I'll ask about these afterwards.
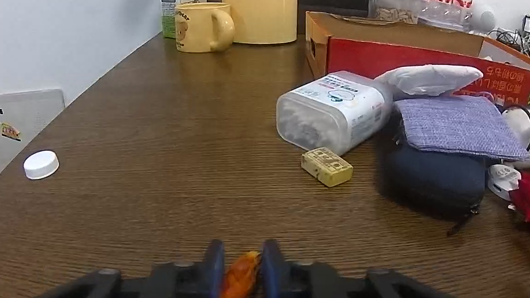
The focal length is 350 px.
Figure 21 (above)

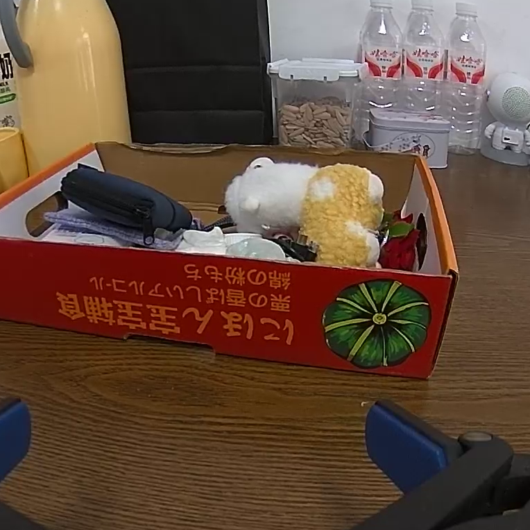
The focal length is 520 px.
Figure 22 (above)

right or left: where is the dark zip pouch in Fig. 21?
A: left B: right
B
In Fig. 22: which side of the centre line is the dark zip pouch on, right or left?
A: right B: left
B
